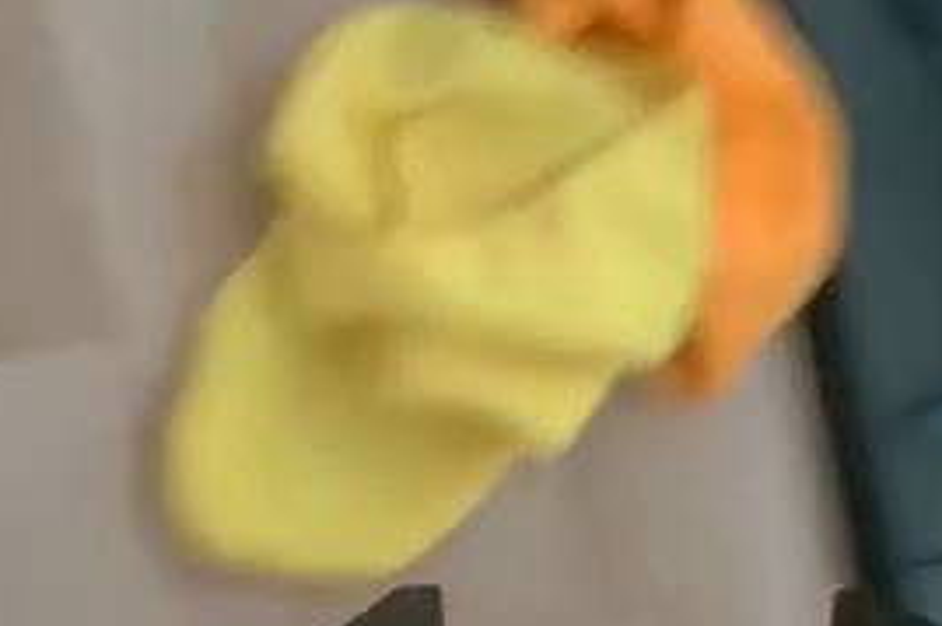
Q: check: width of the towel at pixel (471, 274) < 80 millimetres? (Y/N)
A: N.
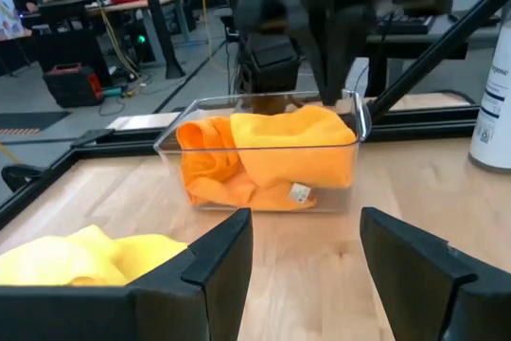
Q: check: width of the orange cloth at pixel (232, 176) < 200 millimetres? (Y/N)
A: Y.
